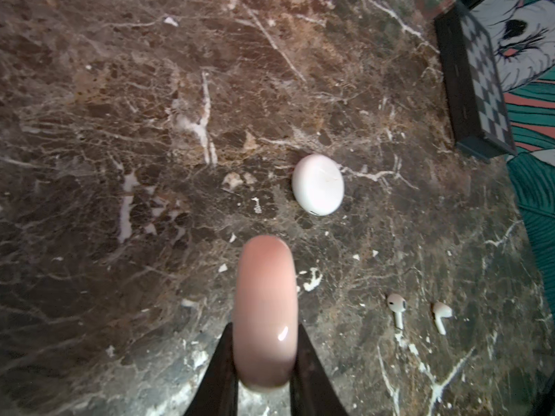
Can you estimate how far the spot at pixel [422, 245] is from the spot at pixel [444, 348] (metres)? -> 0.108
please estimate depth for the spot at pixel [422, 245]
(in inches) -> 11.6
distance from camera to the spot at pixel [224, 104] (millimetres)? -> 181
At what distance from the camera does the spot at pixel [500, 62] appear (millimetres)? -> 565
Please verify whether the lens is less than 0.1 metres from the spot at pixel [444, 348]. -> no
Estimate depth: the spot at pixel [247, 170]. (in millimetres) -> 182
